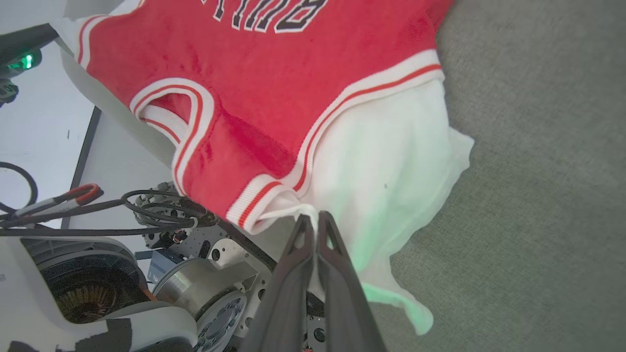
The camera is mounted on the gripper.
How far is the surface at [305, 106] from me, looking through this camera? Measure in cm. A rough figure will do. 17 centimetres.
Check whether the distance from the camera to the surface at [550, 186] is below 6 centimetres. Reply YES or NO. NO.
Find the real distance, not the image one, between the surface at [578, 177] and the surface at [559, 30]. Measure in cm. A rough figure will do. 9 centimetres.
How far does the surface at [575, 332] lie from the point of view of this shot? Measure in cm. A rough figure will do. 14 centimetres.
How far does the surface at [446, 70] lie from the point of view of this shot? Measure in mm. 156 millimetres.
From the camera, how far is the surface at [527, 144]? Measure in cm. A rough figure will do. 14 centimetres.
